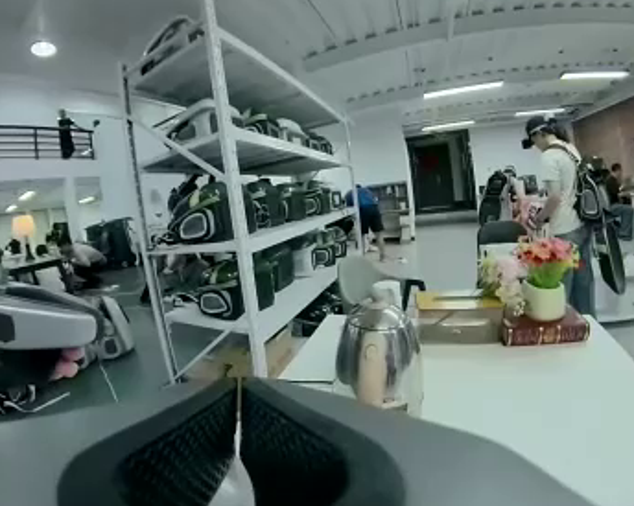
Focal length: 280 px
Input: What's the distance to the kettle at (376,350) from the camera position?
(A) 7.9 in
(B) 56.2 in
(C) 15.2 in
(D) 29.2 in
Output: (C)
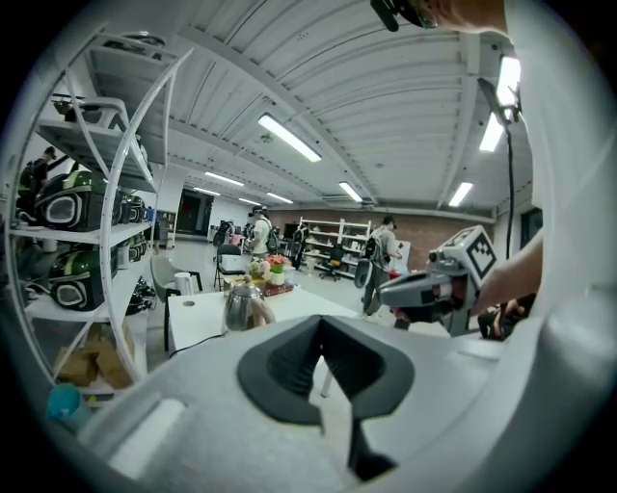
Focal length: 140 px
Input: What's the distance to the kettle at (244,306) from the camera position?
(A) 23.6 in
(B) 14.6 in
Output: (B)
